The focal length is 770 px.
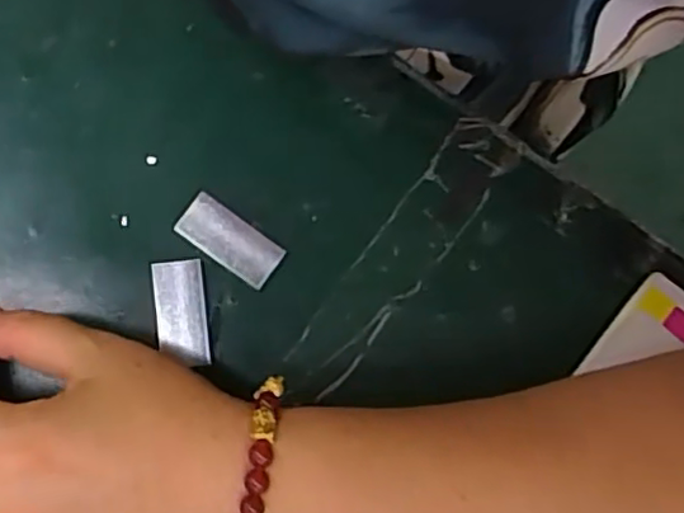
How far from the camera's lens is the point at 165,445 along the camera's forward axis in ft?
0.78

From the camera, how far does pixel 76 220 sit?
300mm

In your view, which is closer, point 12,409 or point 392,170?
point 12,409

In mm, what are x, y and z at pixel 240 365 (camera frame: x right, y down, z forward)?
(-41, 43, 301)

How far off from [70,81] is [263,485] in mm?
182

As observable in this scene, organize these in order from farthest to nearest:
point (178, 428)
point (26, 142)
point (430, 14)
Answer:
point (26, 142)
point (178, 428)
point (430, 14)

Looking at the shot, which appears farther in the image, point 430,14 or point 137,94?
point 137,94

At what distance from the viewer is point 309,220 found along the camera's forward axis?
0.31m

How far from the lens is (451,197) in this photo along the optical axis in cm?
32.3

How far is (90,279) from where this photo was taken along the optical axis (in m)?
0.30

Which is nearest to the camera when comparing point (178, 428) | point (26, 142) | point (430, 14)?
point (430, 14)

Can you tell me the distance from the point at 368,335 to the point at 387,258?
0.03 meters

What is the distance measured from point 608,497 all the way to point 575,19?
14.2cm

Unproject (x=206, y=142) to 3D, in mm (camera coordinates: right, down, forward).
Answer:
(-57, -47, 310)

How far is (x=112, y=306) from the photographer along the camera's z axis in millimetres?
296

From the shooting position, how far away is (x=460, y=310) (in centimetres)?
31.9

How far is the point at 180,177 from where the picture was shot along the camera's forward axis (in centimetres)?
30.6

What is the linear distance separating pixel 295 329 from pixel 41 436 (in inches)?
4.44

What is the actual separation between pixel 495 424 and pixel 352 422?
48mm

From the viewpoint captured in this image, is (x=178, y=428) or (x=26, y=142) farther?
(x=26, y=142)

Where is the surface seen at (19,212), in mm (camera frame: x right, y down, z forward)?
(-132, -18, 297)

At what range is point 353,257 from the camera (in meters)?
0.31

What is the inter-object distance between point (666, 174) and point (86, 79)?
1.13 meters
